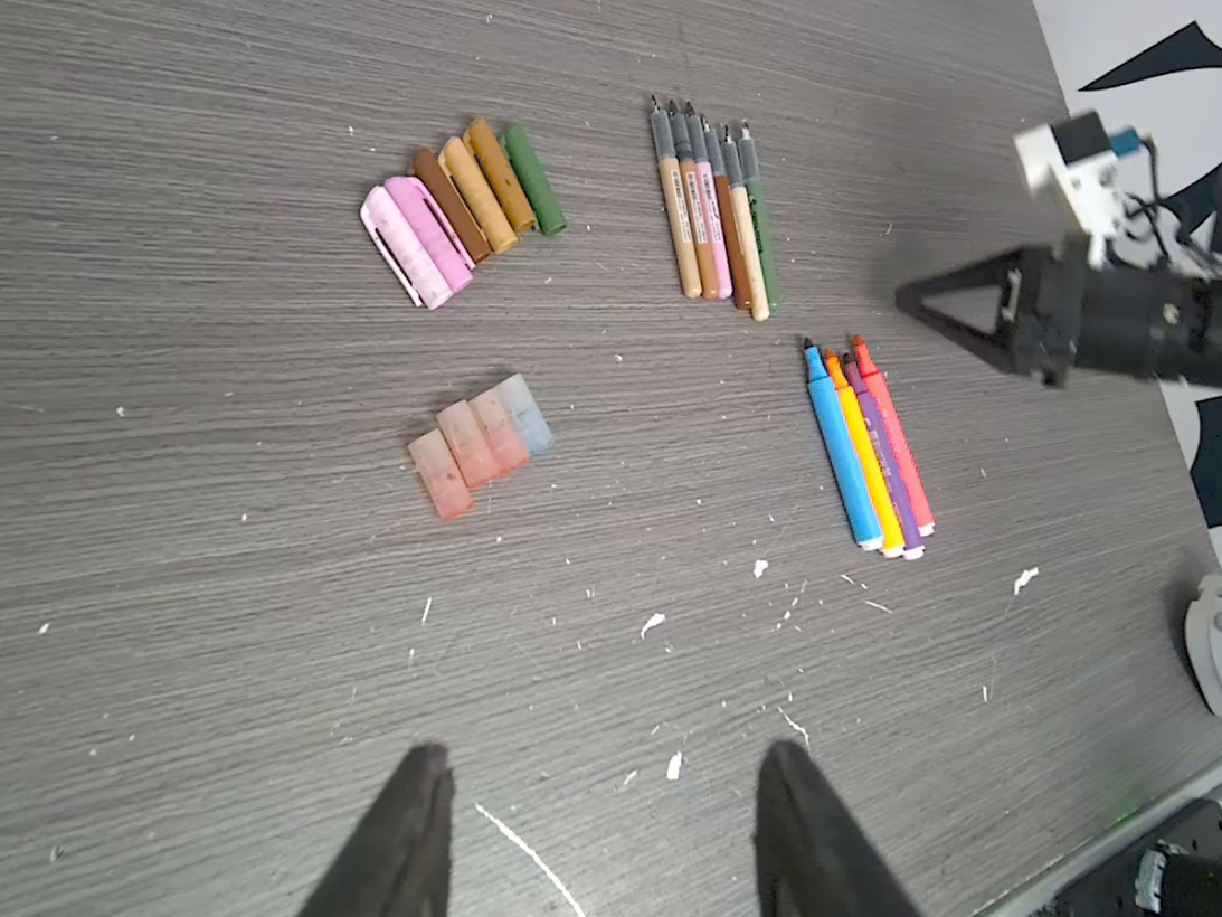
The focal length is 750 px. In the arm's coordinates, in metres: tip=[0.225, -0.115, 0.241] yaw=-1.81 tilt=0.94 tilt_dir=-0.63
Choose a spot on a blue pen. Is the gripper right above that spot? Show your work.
Blue pen: pixel (867, 530)
Where the gripper would land: (303, 724)
Gap right in the image ≈ 0.303 m
Gap up in the image ≈ 0.090 m
Image right, in the arm's axes = (cos(yaw), sin(yaw)) = (cos(-1.81), sin(-1.81)) = (-0.237, -0.972)
Image up, in the arm's axes = (-sin(yaw), cos(yaw)) = (0.972, -0.237)
Move = gap right · image right + gap up · image up = 0.303 · (-0.237, -0.972) + 0.090 · (0.972, -0.237) = (0.016, -0.316) m
New position = tip + move = (0.225, -0.115) + (0.016, -0.316) = (0.241, -0.431) m
Distance to move = √(0.016² + (-0.316)²) = 0.316 m
Lined up (within 0.02 m)? 0.316 ≥ 0.02, so no
